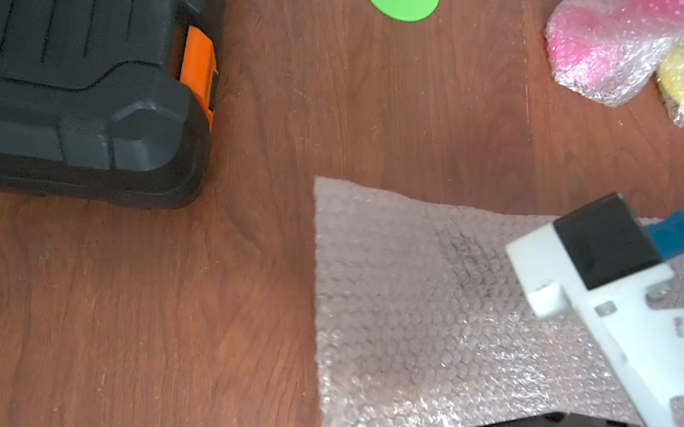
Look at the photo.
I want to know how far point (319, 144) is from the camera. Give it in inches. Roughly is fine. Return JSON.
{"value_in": 11}
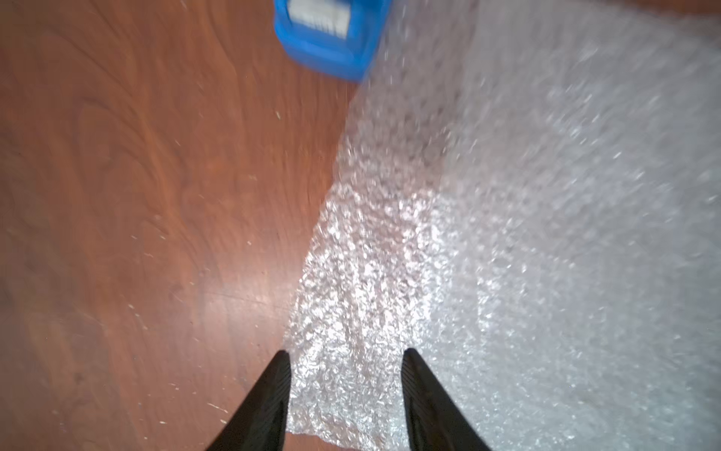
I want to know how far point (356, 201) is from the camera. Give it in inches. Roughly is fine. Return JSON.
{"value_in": 6}
